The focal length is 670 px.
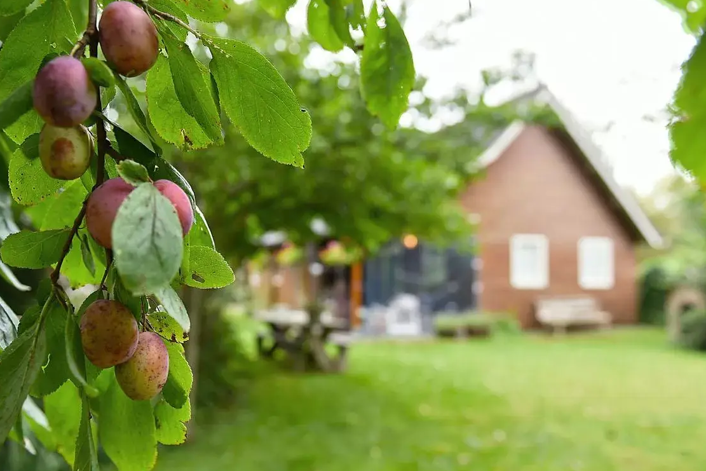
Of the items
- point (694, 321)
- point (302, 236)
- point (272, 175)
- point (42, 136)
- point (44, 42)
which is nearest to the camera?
point (42, 136)

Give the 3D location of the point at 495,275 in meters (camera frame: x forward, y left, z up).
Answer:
(17.75, -3.70, -1.04)

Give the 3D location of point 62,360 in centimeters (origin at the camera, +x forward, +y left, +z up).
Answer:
(53, 23, -10)

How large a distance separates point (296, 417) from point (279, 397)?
3.77ft

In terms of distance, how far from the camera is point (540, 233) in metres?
18.3

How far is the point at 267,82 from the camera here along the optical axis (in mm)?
601

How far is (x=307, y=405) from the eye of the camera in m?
8.15

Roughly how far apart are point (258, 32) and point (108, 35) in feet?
20.6

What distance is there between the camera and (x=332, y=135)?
6.34 meters

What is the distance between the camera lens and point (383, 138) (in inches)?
260

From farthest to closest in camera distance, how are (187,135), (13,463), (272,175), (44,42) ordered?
1. (272,175)
2. (13,463)
3. (187,135)
4. (44,42)

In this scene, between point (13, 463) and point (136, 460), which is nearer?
point (136, 460)

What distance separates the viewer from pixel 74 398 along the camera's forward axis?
0.70 m

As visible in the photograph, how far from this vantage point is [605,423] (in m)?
7.61

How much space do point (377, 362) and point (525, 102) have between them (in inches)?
202

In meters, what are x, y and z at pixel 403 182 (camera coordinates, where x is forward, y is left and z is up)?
(6.88, -0.51, 0.53)

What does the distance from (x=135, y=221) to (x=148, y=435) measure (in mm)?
283

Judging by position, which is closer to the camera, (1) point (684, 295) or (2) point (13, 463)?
(2) point (13, 463)

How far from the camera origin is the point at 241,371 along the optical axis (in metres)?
10.1

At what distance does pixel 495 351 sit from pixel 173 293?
14.0 meters

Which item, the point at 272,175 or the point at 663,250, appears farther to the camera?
the point at 663,250

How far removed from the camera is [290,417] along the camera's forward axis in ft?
24.8

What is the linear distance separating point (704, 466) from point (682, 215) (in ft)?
88.5
